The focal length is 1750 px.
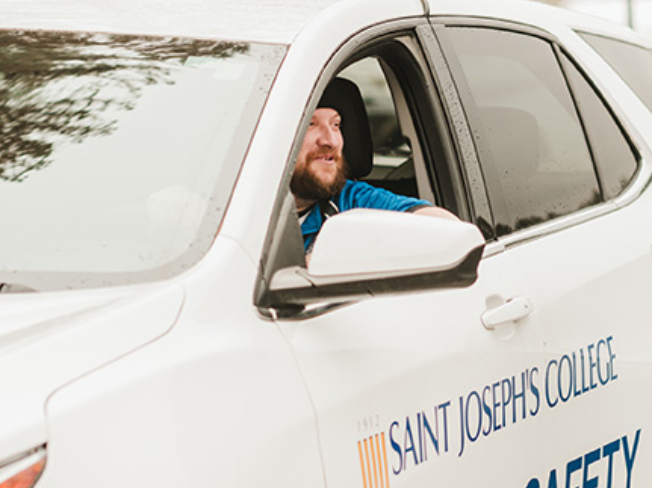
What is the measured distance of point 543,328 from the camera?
12.5ft

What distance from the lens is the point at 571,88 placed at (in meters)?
4.50

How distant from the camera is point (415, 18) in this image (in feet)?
12.8

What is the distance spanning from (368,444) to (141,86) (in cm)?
87

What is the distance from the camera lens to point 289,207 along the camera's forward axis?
3.22m

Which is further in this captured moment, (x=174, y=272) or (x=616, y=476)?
(x=616, y=476)

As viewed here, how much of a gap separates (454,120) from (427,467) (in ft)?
3.05

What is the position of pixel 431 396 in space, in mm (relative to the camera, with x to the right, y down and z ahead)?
(203, 293, 3354)

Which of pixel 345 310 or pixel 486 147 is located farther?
pixel 486 147

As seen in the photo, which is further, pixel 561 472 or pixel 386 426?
pixel 561 472

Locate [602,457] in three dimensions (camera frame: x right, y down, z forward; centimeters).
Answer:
(64, 49, 401)

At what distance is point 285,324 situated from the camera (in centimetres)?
305

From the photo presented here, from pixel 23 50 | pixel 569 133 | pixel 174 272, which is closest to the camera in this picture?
pixel 174 272

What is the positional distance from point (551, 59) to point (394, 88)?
597mm

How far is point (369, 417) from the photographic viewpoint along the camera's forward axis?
315 cm

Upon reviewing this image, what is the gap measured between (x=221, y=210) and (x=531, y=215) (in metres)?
1.14

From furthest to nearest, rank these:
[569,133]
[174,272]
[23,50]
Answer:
[569,133]
[23,50]
[174,272]

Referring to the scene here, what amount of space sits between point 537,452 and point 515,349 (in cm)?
24

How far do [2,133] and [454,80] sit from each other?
1.07 m

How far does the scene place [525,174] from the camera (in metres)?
4.10

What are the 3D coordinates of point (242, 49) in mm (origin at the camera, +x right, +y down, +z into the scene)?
(-165, -387, 3485)

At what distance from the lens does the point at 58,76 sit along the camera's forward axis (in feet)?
11.6

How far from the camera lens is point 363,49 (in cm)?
371
